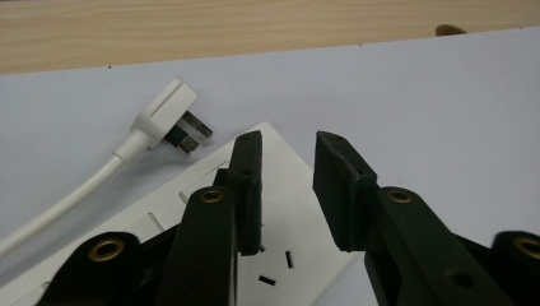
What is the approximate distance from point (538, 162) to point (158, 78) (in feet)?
0.956

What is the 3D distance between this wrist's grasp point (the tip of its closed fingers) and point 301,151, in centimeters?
7.1

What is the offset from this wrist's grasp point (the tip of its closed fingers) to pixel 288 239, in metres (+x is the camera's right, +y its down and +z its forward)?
(-0.001, 0.033, 0.017)

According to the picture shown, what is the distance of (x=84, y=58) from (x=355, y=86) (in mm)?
213

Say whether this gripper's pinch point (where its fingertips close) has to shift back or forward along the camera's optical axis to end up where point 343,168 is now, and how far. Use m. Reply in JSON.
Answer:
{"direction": "back", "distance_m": 0.030}

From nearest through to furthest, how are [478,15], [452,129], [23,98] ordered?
[23,98] → [452,129] → [478,15]

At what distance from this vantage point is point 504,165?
0.675ft

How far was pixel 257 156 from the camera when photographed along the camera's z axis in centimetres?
9.5

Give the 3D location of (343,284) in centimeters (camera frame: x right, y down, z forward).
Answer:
(3.9, 7.1, 14.9)

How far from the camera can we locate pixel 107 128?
168 millimetres

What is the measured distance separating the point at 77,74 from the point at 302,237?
176 mm

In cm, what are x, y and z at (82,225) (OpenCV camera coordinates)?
(-9.8, 3.7, 14.2)

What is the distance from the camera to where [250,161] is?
90 mm

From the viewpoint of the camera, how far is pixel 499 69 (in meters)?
0.259

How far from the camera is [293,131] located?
0.189 m

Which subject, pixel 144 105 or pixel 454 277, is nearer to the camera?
pixel 454 277

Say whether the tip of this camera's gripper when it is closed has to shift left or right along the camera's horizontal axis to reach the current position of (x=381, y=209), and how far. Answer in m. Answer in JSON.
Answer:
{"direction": "right", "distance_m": 0.019}

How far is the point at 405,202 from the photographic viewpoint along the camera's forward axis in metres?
0.073

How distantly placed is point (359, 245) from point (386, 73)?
0.188m

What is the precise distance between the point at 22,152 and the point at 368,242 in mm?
183

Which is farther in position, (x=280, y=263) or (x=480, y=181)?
(x=480, y=181)

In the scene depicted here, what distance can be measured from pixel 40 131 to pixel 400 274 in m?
0.194

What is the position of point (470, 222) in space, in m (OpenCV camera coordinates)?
(0.130, 0.045, 0.178)

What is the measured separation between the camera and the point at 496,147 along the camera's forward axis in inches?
8.38

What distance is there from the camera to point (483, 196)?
18.9 cm

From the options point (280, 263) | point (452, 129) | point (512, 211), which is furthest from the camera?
point (452, 129)

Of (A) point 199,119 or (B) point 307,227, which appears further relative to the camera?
(A) point 199,119
